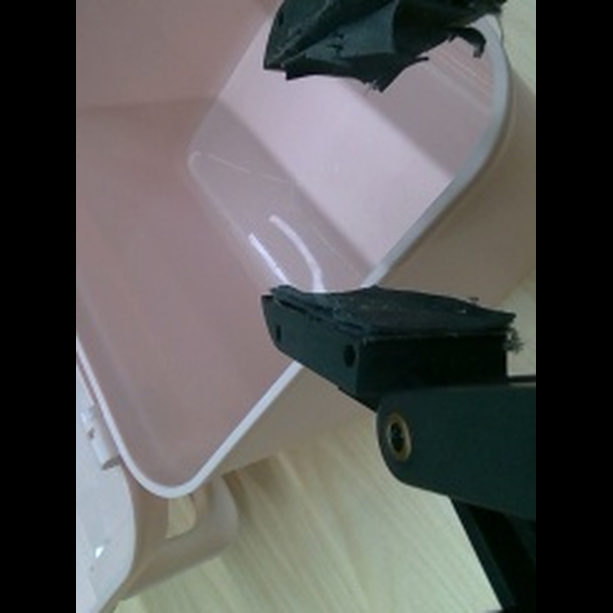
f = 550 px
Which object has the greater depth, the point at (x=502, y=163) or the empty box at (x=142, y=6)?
The empty box at (x=142, y=6).
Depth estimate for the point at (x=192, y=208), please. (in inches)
12.2 in.
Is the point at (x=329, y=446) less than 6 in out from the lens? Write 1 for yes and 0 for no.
0
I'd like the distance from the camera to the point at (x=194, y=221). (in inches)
11.9 in.
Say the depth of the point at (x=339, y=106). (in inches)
10.7 in.
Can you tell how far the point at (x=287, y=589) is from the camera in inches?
11.9 in.
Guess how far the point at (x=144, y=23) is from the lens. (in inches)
10.3 in.
